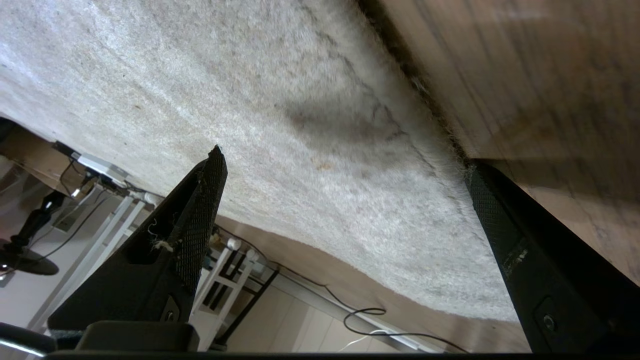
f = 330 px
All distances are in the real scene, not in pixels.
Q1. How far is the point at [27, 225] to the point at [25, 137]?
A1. It comes to 0.771 m.

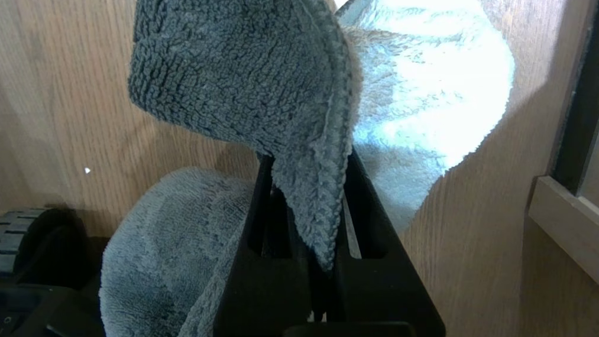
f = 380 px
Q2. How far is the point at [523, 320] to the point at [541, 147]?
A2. It comes to 0.309 m.

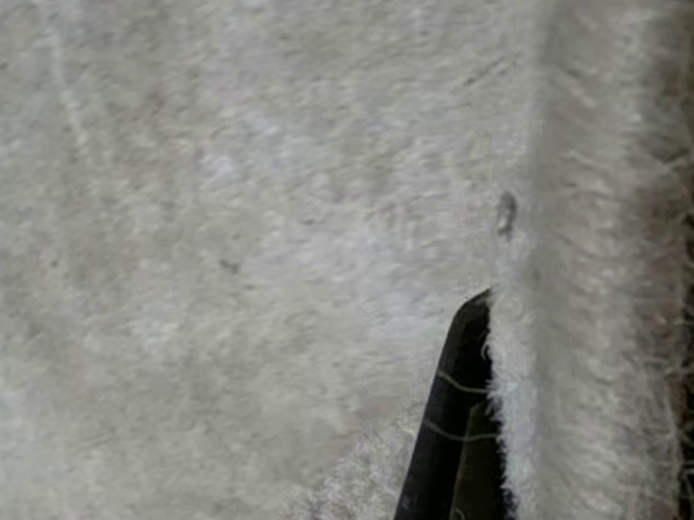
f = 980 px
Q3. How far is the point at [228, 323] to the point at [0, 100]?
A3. It comes to 0.100 m.

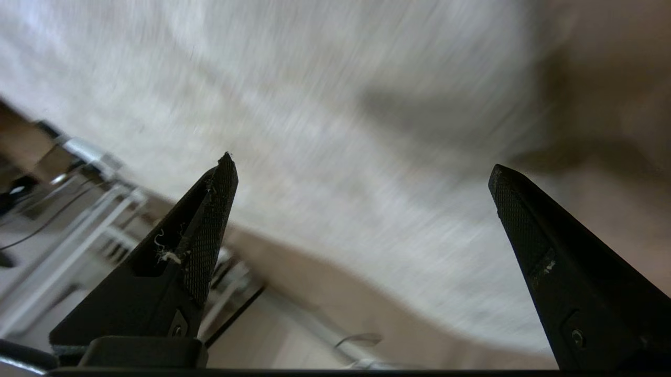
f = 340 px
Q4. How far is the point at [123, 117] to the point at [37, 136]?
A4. It comes to 1.244 m.

